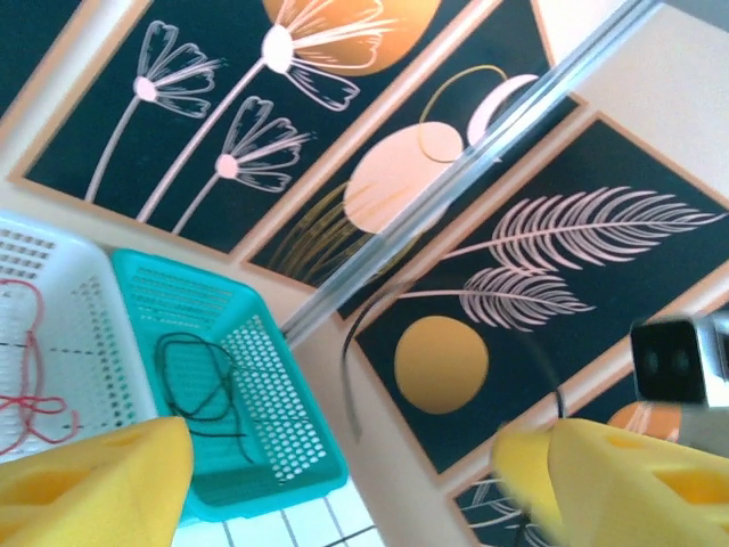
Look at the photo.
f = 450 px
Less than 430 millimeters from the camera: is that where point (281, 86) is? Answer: No
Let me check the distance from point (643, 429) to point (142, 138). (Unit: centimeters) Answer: It comes to 77.7 centimeters.
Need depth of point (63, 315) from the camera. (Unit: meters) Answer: Point (63, 315) sits about 0.498 meters away.
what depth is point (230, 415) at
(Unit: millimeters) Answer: It's roughly 648 millimeters from the lens.
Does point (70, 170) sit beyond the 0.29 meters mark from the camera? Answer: Yes
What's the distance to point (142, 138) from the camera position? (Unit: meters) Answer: About 0.537 meters from the camera.
